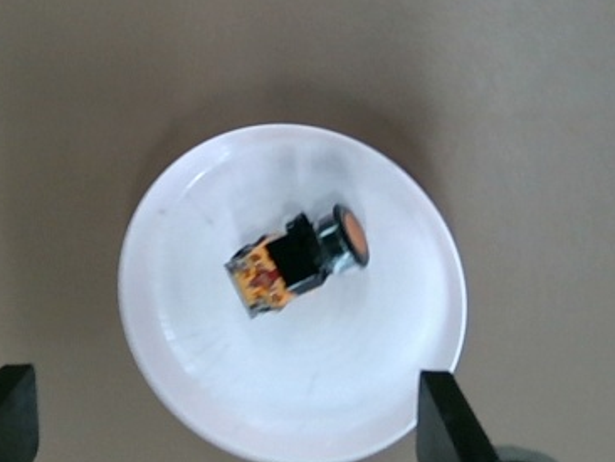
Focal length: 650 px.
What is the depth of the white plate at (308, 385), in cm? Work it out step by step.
True size ~ 18.7 cm
Edges: (196, 430), (384, 157)
Apparent size = sqrt((384 - 196)**2 + (430 - 157)**2) = 331 px
Depth = focal length * true size / apparent size = 650 * 18.7 / 331 = 36.7 cm
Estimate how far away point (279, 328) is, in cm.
35.9
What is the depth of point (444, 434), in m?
0.124
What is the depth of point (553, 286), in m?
0.330
